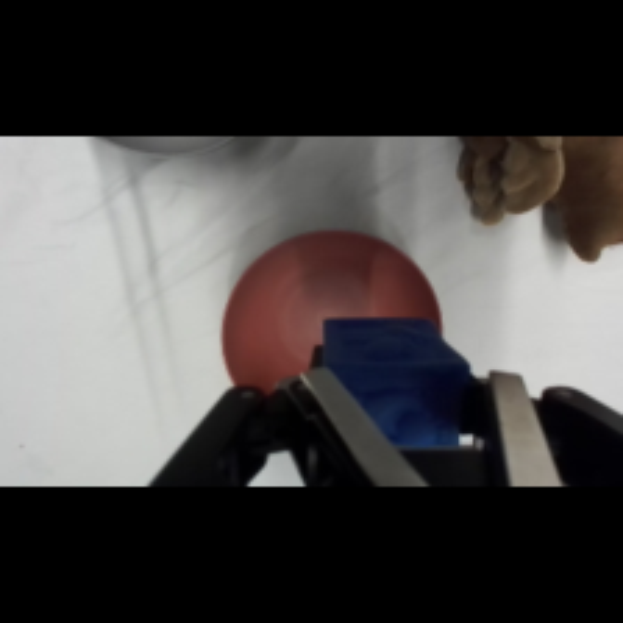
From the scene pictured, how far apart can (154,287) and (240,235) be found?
0.312ft

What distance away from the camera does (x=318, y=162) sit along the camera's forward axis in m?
0.286

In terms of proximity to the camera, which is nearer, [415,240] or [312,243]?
[312,243]

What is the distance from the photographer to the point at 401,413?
0.123 m

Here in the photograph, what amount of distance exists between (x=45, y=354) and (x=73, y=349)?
0.092ft

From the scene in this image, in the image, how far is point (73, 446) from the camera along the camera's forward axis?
1.168ft

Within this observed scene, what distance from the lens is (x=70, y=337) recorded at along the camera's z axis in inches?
12.72

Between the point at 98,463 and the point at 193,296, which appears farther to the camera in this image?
the point at 98,463

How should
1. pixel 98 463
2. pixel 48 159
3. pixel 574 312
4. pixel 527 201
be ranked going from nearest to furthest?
pixel 527 201, pixel 48 159, pixel 574 312, pixel 98 463

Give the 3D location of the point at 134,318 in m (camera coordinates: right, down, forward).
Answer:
(-0.169, 0.003, 0.320)

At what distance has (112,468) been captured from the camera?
14.39 inches

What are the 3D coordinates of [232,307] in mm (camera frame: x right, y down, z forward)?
(-63, -7, 265)

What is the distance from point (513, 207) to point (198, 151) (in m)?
0.236

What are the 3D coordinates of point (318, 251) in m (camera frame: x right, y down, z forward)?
(0.005, -0.053, 0.280)

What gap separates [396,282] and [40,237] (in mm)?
315

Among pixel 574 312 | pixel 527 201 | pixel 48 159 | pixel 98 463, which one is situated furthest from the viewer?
pixel 98 463

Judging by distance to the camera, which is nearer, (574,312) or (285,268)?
(285,268)

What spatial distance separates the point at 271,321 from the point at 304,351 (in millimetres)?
45

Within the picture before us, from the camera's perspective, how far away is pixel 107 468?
0.365 m

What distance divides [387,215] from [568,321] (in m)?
0.213

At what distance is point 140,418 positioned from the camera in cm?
35.0

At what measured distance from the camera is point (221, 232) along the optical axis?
30.0 centimetres

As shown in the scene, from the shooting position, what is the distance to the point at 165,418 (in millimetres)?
351
